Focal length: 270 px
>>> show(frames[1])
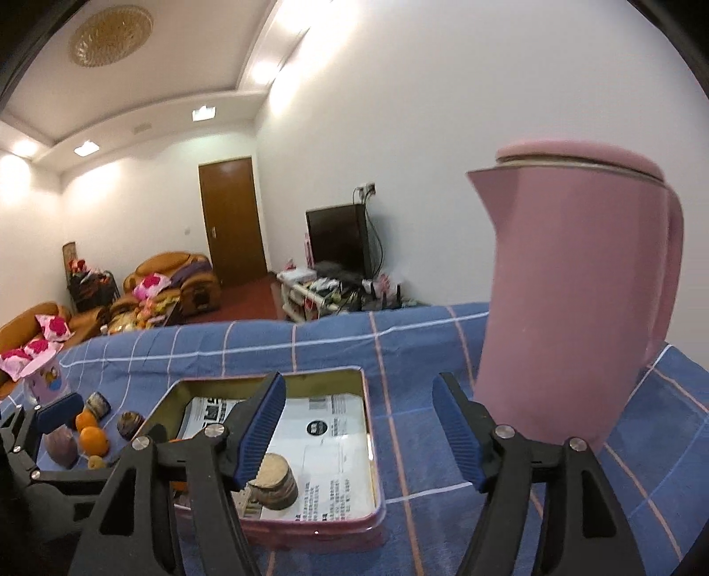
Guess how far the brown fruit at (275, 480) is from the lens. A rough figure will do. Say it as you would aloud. fourteen centimetres
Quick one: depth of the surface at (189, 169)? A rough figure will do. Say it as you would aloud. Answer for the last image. three hundred twenty-eight centimetres
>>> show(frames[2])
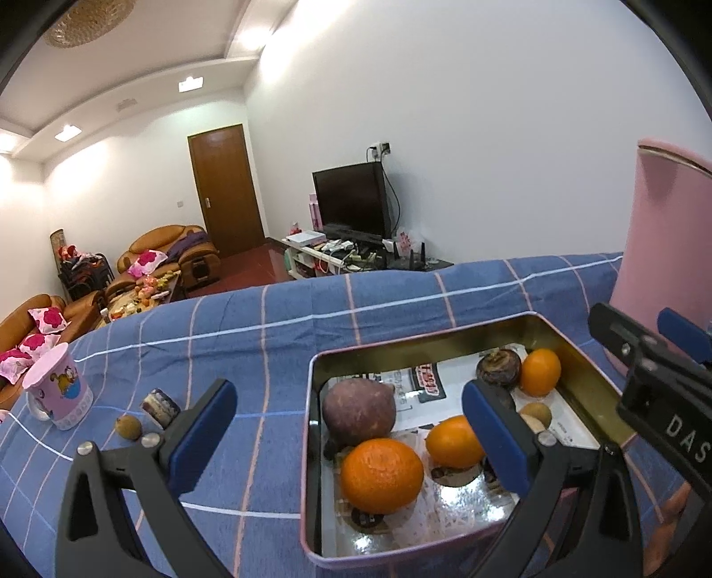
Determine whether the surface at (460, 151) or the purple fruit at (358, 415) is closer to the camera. the purple fruit at (358, 415)
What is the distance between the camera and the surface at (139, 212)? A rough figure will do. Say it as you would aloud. two hundred ninety-six centimetres
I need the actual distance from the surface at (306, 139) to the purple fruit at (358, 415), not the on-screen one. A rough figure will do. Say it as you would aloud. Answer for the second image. two hundred fifty-six centimetres
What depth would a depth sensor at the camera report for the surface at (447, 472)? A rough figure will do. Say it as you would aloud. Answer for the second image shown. fourteen centimetres
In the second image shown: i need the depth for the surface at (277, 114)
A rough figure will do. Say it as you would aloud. two hundred forty-five centimetres
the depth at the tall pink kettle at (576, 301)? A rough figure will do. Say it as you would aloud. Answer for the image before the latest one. ten centimetres
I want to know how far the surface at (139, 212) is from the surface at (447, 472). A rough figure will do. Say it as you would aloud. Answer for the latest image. four hundred forty-five centimetres
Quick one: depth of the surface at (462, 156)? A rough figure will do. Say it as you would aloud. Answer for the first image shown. ninety-six centimetres
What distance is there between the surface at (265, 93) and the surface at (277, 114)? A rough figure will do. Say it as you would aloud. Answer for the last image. fifty-three centimetres
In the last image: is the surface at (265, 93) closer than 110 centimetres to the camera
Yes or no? no
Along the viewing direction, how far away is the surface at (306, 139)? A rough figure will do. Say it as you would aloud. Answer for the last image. two hundred fourteen centimetres
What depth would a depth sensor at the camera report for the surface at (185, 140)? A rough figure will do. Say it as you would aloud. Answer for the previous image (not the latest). three hundred nine centimetres
